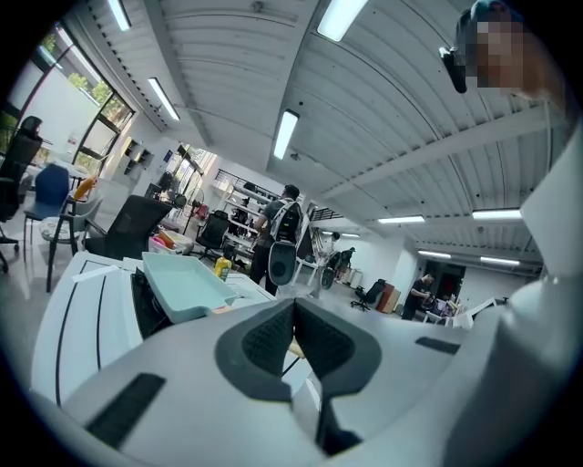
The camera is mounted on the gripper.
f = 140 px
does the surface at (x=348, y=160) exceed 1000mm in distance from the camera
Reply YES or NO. YES
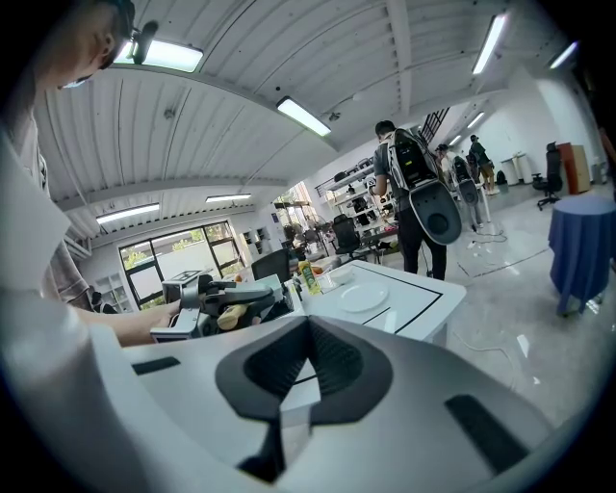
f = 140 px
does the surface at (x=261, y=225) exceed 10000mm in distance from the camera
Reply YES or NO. NO
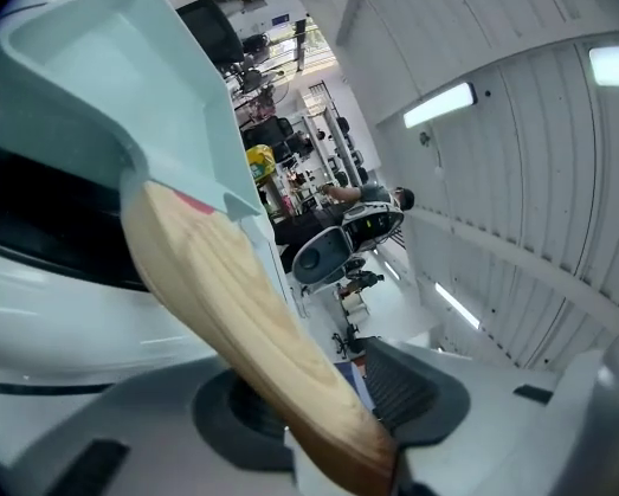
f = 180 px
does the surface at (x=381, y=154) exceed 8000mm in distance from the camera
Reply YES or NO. NO
